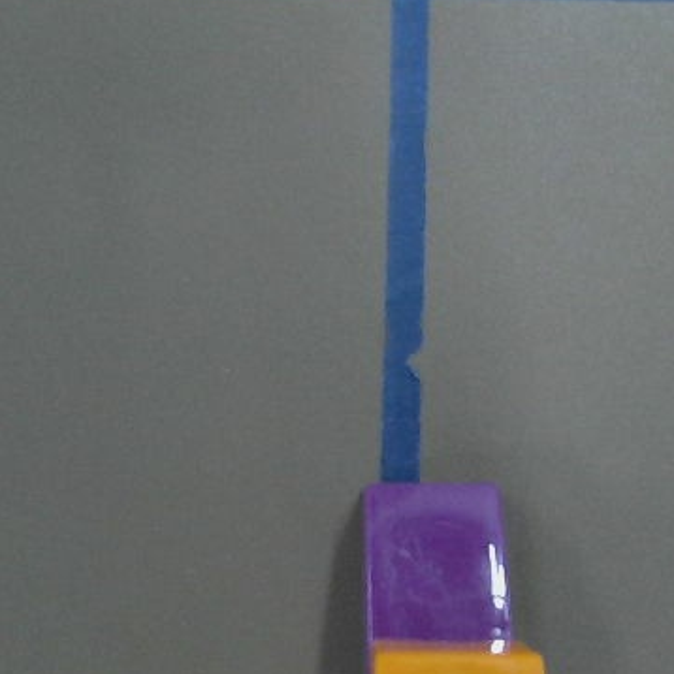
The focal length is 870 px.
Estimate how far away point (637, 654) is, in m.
0.213
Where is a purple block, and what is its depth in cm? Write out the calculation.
Position in the image: (433, 535)
Edge pixels: (366, 562), (505, 562)
Apparent size = 505 − 366 = 139 px
Actual size ≈ 3.1 cm
Distance from the camera = focal length × actual size ÷ apparent size = 870 × 3.1 ÷ 139 = 19.4 cm
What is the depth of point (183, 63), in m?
0.226
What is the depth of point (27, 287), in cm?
21.9
